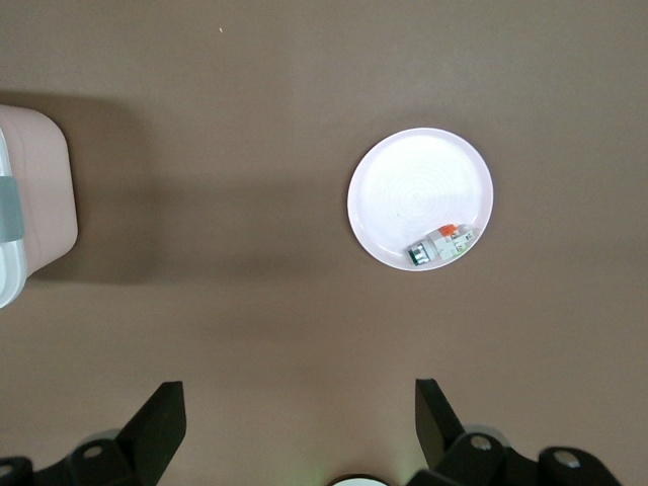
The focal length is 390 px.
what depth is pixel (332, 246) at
0.538 metres.
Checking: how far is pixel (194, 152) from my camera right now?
0.509 metres.
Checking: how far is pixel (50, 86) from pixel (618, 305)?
0.815 metres.
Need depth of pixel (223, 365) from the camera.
0.596 metres.
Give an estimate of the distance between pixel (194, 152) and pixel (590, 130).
0.502 metres.
